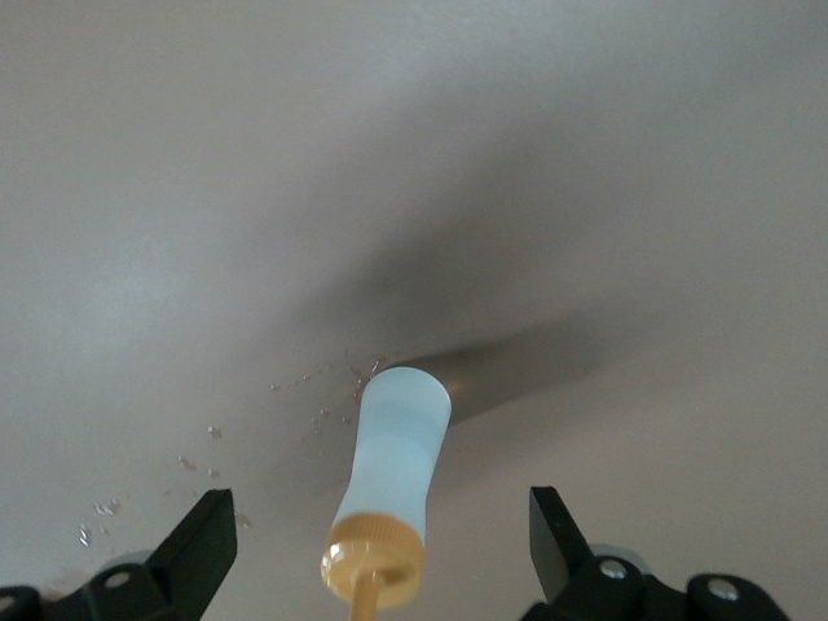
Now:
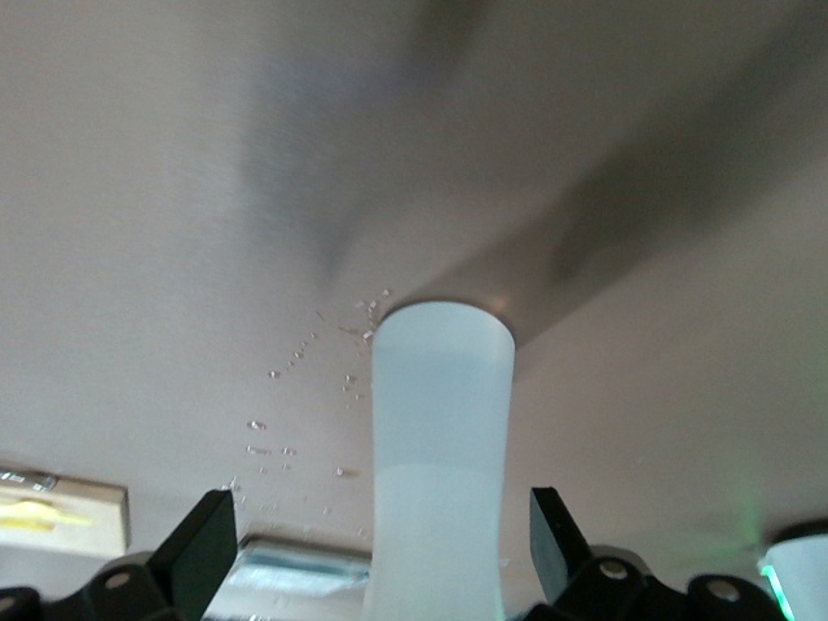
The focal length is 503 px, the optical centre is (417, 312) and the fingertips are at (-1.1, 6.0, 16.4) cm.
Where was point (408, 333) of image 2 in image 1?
[397, 384]
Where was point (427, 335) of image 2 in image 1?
[409, 388]
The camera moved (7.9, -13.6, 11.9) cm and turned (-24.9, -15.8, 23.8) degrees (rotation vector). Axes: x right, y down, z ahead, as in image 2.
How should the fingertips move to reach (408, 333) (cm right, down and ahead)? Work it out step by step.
Same point in image 1: (397, 384)
Lens distortion: small
With the camera's turn undone = (397, 384) rotated by (24.9, 15.8, -23.8) degrees = (523, 136)
Parallax in y = 136 - 333 = -197 px
Pixels from centre = 136 - 312 = -176 px
Depth = (focal length * move down - pixels from centre * move ahead) / parallax = (503 * (-13.6) - (-176) * 11.9) / (-197) = (-6840.8 - (-2094.4)) / (-197) = -4746.4 / (-197) = 24.1 cm
Right of the camera = (x - centre x) * depth / focal length = (408 - 417) * 24.1 / 503 = -0.4 cm
Down from the camera = (y - centre y) * depth / focal length = (333 - 312) * 24.1 / 503 = 1.0 cm
From the fingertips = (right, down, depth) - fingertips = (-0.4, 1.0, 24.1) - (-1.1, 6.0, 16.4) = (0.7, -5.0, 7.7) cm
Between the fingers? no
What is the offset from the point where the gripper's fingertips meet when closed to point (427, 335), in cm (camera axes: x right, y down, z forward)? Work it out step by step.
Same point in image 1: (409, 388)
Lens distortion: small
With the camera's turn undone = (409, 388) rotated by (24.9, 15.8, -23.8) degrees = (537, 134)
Parallax in y = 134 - 335 = -201 px
Pixels from centre = 134 - 312 = -178 px
Depth = (focal length * move down - pixels from centre * move ahead) / parallax = (503 * (-13.6) - (-178) * 11.9) / (-201) = (-6840.8 - (-2118.2)) / (-201) = -4722.6 / (-201) = 23.5 cm
Right of the camera = (x - centre x) * depth / focal length = (427 - 417) * 23.5 / 503 = 0.5 cm
Down from the camera = (y - centre y) * depth / focal length = (335 - 312) * 23.5 / 503 = 1.1 cm
From the fingertips = (right, down, depth) - fingertips = (0.5, 1.1, 23.5) - (-1.1, 6.0, 16.4) = (1.6, -4.9, 7.1) cm
Between the fingers? no
